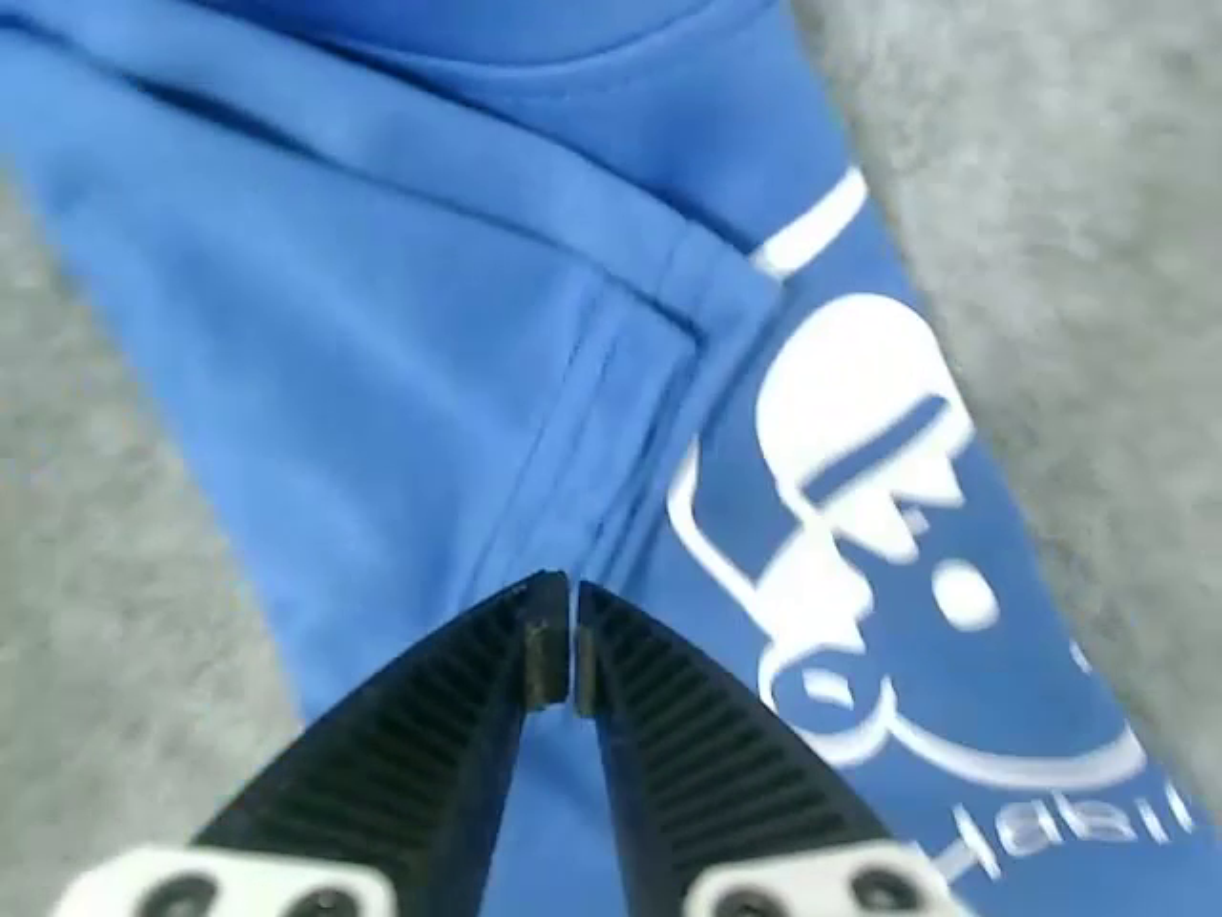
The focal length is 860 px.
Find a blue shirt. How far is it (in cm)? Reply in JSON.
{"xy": [365, 365], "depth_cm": 14.7}
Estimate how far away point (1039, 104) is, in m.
0.14
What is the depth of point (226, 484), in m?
0.17
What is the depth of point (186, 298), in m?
0.15
